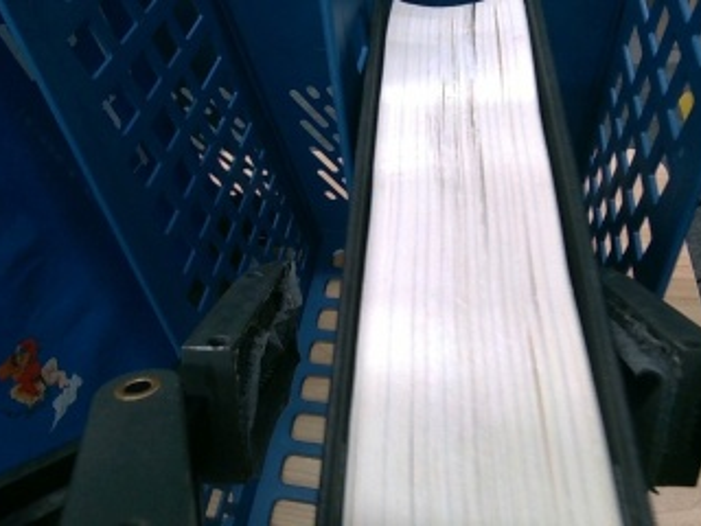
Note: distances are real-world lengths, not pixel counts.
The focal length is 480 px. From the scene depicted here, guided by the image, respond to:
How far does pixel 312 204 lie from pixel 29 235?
169mm

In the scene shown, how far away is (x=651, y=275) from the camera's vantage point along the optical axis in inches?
4.82

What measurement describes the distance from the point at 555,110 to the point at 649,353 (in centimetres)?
5.9

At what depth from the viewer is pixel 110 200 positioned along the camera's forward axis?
0.154m

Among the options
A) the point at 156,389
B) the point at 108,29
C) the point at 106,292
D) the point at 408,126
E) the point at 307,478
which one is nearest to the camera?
the point at 156,389

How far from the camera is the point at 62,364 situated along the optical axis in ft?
0.598

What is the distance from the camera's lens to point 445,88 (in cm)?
9.3

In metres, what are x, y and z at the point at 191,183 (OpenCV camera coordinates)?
(-0.063, -0.032, 0.196)

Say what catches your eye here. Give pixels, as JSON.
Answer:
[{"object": "black-covered book", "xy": [478, 272]}]

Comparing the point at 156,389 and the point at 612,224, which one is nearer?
the point at 156,389

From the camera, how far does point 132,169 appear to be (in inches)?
6.45

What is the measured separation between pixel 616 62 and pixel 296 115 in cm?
15.1

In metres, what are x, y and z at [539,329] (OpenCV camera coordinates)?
(0.028, 0.010, 0.068)

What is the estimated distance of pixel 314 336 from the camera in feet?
1.020

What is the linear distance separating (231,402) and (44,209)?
13.6 centimetres

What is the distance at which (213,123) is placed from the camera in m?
0.216

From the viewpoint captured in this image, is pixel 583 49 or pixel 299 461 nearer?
pixel 583 49

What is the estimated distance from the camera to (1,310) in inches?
6.25
